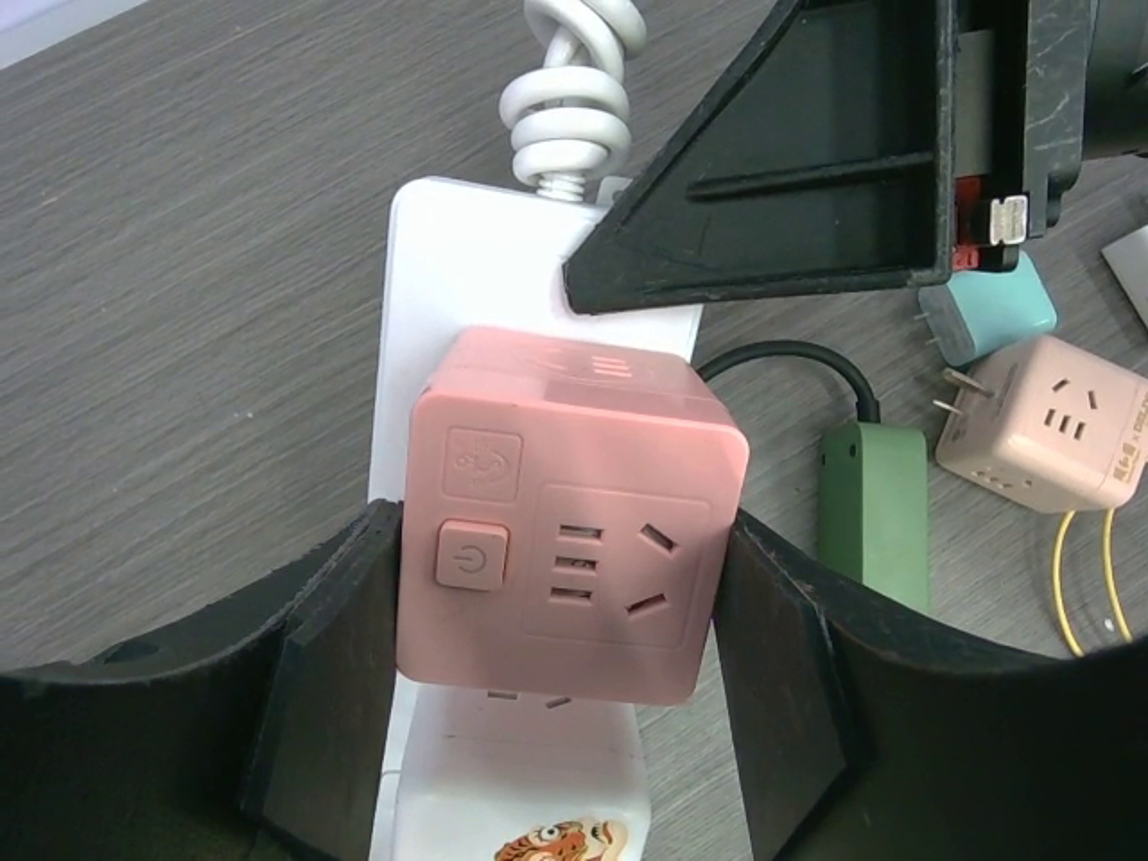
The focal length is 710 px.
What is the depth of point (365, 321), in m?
0.339
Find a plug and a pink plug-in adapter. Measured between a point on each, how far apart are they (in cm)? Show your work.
Plug: pixel (1046, 422), depth ≈ 27.7 cm
Pink plug-in adapter: pixel (576, 470), depth ≈ 12.0 cm
Difference across the image ≈ 18.7 cm
Depth difference = 27.7 - 12.0 = 15.7 cm
Total distance = √(difference across the image² + depth difference²) = √(18.7² + 15.7²) = 24.4 cm
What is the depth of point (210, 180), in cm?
35.0
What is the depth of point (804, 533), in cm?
32.6
